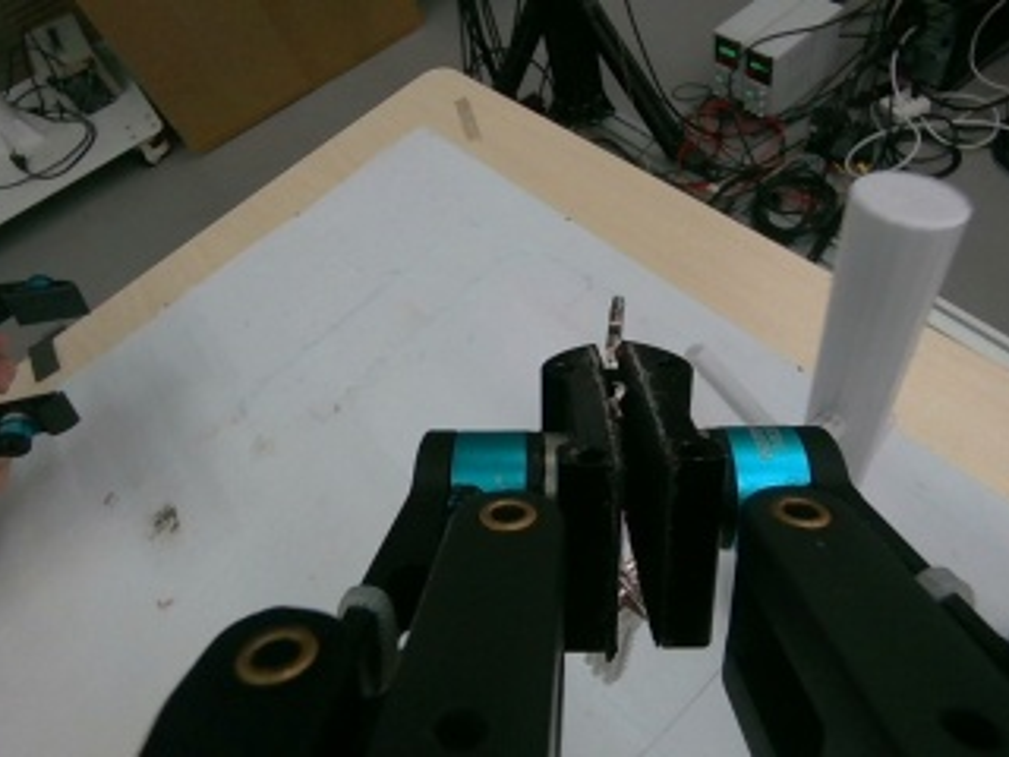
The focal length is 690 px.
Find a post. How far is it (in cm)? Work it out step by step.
Location: (887, 291)
Edges: (828, 302), (919, 339)
Span in the image = √((919 − 828)² + (339 − 302)²) = 98 px
Physical span ≈ 1.9 cm
Distance = focal length × physical span ÷ span in the image = 690 × 1.9 ÷ 98 = 13.4 cm
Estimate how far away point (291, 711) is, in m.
0.048
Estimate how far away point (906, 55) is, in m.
1.387
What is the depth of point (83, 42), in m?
1.957
